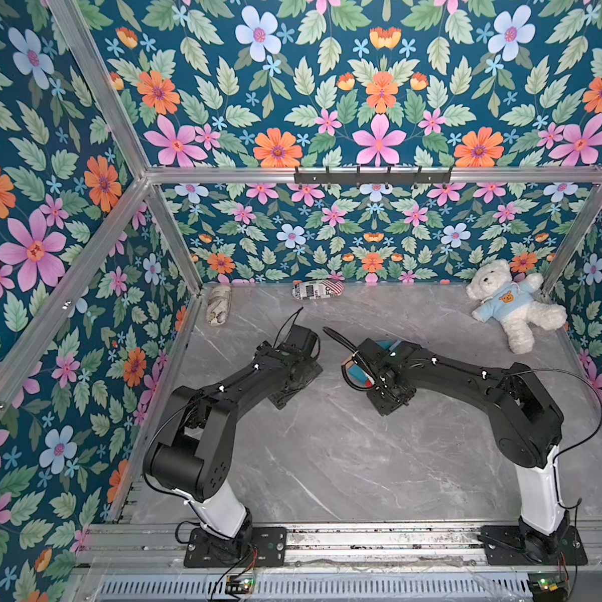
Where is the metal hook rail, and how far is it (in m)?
(389, 177), 0.933 m
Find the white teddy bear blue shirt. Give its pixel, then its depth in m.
(506, 298), 1.077 m
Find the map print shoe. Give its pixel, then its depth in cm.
(220, 295), 115.3 cm
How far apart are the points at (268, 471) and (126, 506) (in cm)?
32.0
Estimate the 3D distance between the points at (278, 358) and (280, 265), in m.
0.59
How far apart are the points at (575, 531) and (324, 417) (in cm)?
59.4
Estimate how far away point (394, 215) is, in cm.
107.0
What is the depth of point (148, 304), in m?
1.01
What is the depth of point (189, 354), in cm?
106.1
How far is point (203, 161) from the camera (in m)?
0.93
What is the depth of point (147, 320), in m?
1.01
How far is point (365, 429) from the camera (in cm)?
91.8
